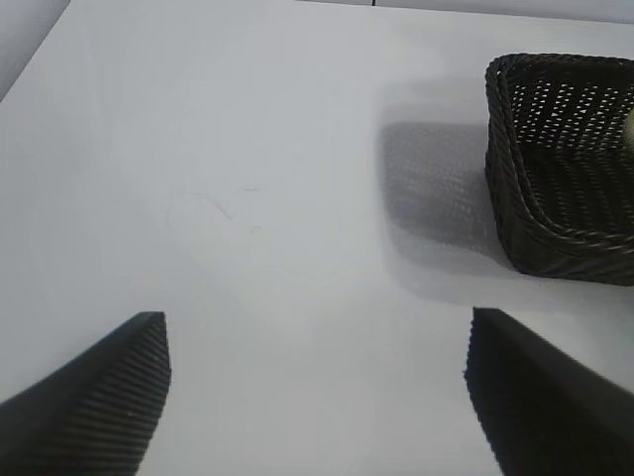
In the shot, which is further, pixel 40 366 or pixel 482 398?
pixel 40 366

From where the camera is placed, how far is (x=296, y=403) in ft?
1.122

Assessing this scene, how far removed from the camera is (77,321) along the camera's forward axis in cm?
36.5

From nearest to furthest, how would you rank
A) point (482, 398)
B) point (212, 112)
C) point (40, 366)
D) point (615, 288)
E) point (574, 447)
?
point (574, 447)
point (482, 398)
point (40, 366)
point (615, 288)
point (212, 112)

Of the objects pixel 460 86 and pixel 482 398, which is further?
pixel 460 86

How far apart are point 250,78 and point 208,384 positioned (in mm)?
340

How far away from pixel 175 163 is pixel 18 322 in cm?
18.4

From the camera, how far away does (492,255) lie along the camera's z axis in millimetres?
430

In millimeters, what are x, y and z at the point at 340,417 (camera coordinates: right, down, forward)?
(11, 126, 338)

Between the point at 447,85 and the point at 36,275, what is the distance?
444 millimetres

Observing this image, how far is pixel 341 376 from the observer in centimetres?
35.5

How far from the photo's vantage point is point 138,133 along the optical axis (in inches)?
19.34

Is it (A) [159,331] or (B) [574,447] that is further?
(A) [159,331]

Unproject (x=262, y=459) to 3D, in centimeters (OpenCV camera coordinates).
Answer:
(-3.8, 14.5, 31.9)

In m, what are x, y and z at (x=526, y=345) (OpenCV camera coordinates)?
(0.040, 0.023, 0.100)

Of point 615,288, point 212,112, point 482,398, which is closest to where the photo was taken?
point 482,398

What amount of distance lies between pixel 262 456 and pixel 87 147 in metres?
0.320

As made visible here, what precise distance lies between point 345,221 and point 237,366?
155 millimetres

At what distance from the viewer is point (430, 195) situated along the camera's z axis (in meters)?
0.469

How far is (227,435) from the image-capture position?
32.6cm

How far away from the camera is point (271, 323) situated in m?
0.377

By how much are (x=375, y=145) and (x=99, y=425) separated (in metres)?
0.443

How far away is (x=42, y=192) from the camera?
1.431ft
